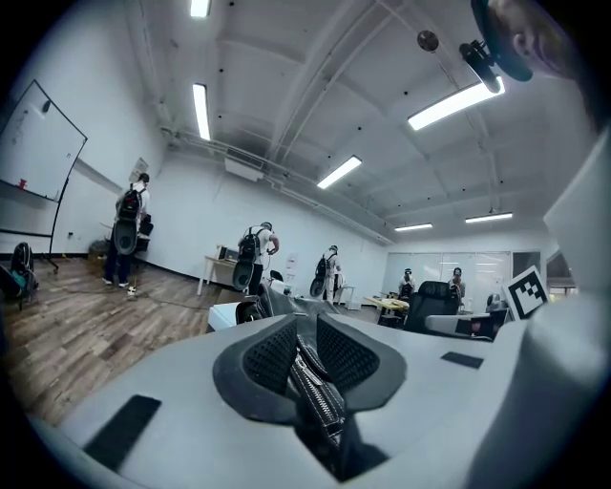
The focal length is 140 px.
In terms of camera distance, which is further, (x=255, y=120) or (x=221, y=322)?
(x=255, y=120)

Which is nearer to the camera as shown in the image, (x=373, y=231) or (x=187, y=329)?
(x=187, y=329)

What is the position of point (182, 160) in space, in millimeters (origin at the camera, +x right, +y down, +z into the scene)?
(-3338, -2224, 2838)

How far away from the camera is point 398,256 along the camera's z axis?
17.222ft

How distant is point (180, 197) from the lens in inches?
112.15

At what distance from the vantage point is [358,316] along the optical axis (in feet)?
11.960

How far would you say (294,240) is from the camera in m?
4.057

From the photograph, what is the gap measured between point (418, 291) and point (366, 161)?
3.042m

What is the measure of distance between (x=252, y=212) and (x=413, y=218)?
18.016 feet

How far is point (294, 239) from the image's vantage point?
13.322ft

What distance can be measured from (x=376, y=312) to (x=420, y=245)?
2932mm

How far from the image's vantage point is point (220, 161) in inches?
129.42

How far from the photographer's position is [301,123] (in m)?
2.305

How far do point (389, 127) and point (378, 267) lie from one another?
4.937 metres

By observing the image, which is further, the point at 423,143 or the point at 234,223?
the point at 234,223

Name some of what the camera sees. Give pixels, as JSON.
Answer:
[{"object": "backpack", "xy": [316, 388]}]

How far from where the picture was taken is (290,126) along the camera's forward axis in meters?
2.394

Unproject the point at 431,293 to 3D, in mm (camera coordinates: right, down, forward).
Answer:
(1294, 521, 1179)
